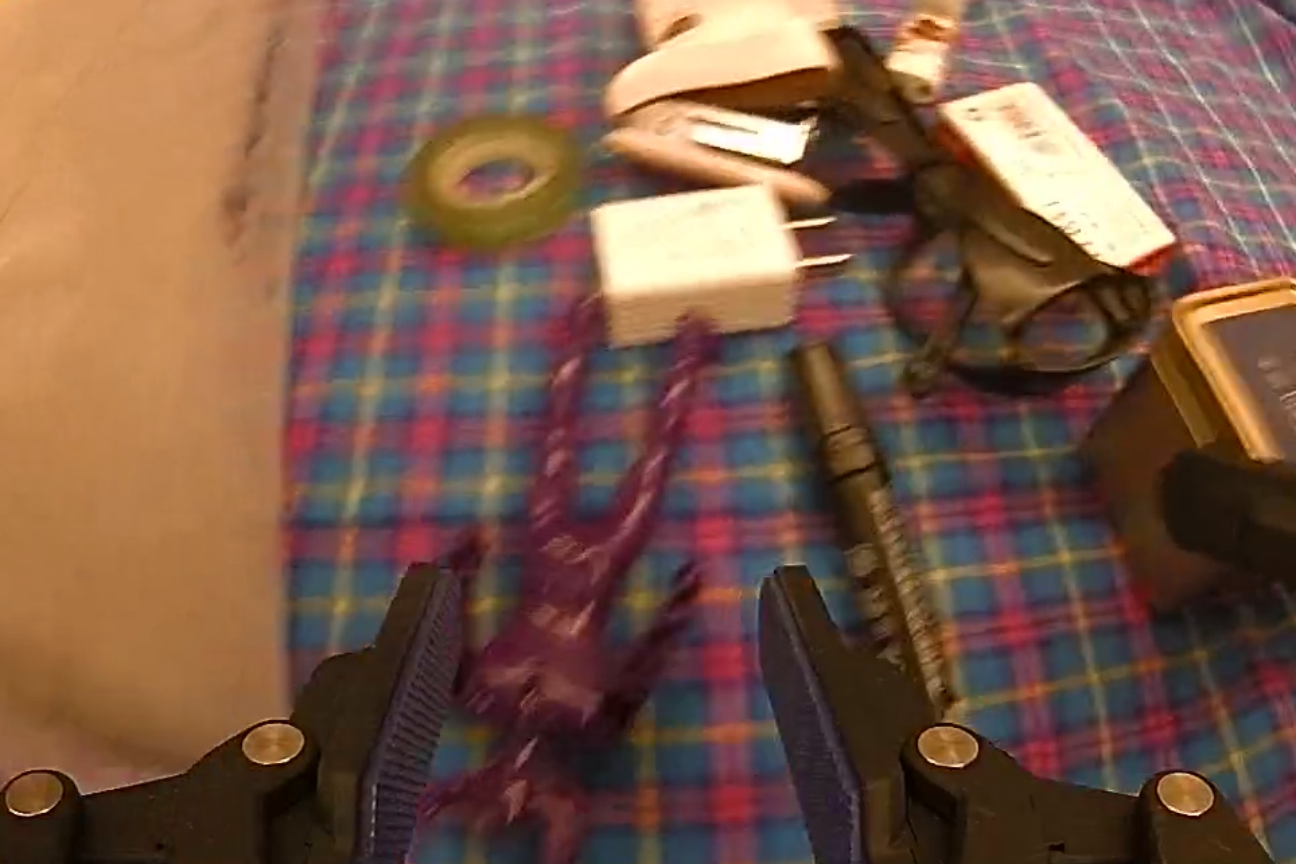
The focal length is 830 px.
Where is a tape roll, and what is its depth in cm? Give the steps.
Pixel: (518, 210)
Edge pixels: (404, 183), (580, 183)
Span in the image = 580 - 404 = 176 px
Real span ≈ 4.9 cm
Distance from the camera = focal length · real span / span in the image = 830 · 4.9 / 176 = 23.1 cm
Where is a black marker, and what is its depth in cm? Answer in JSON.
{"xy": [899, 618], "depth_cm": 13.8}
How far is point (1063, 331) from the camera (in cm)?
18.0
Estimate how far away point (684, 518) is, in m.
0.164
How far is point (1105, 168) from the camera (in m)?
0.186
